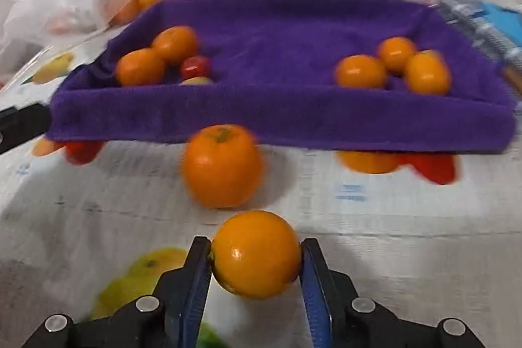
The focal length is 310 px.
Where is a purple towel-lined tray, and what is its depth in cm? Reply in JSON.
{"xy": [300, 123], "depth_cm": 17.6}
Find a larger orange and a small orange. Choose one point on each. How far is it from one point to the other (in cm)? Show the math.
Larger orange: pixel (221, 166), depth ≈ 14.2 cm
Small orange: pixel (255, 253), depth ≈ 10.2 cm
Offset in the image plane ≈ 3.4 cm
Depth offset = 14.2 - 10.2 = 4.0 cm
Straight-line distance = √(offset in the image plane² + depth offset²) = √(3.4² + 4.0²) = 5.2 cm
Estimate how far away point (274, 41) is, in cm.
28.3
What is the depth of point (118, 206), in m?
0.169
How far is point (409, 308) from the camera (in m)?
0.115
